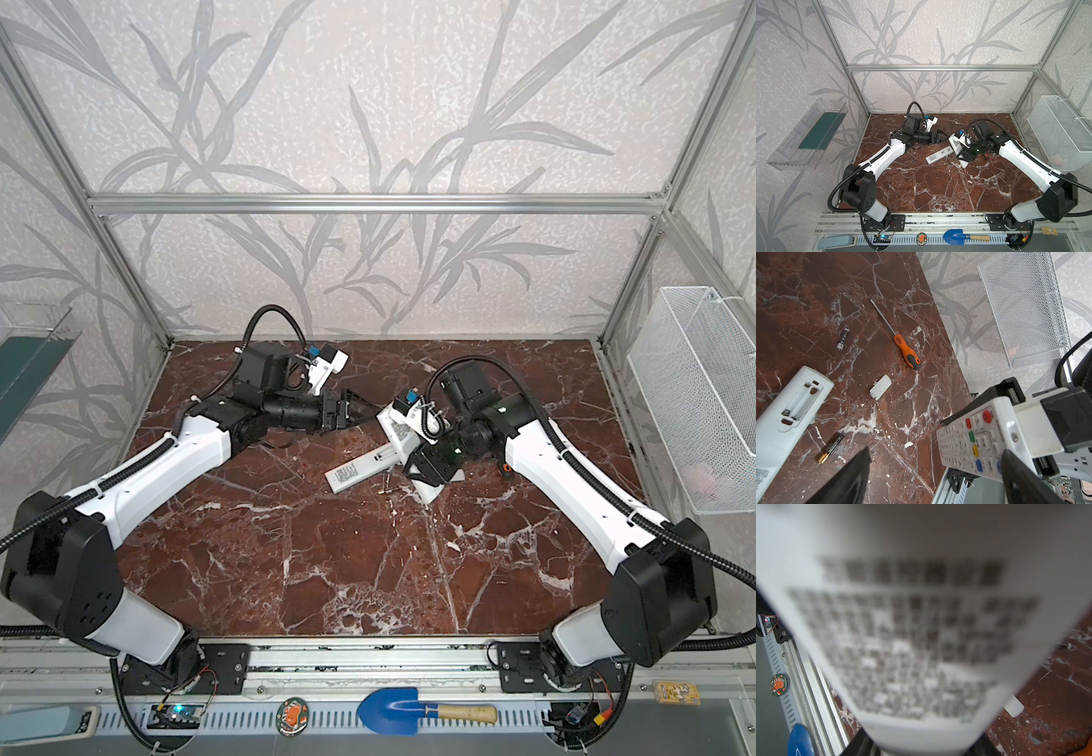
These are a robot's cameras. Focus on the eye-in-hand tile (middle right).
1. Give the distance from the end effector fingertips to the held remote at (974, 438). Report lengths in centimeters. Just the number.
4.4
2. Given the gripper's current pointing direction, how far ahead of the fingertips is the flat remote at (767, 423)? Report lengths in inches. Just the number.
3.2
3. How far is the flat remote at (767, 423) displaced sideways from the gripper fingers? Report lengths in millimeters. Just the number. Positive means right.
-199
